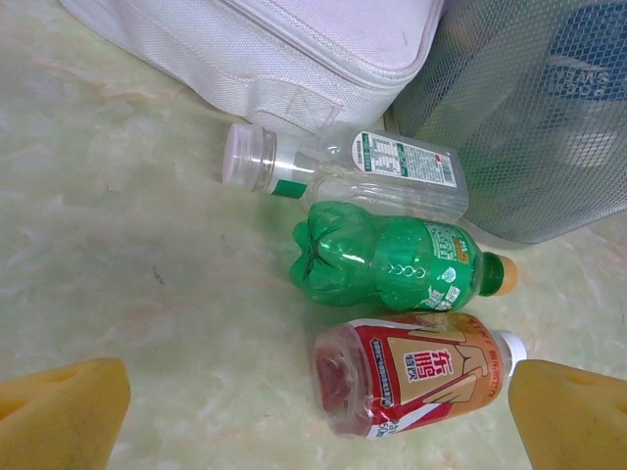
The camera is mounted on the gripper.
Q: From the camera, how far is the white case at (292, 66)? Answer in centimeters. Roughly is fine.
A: approx. 23 cm
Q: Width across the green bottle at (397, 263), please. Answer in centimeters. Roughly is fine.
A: approx. 6 cm
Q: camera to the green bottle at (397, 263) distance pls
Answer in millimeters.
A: approx. 217 mm
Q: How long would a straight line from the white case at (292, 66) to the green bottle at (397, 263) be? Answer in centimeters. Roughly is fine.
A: approx. 13 cm
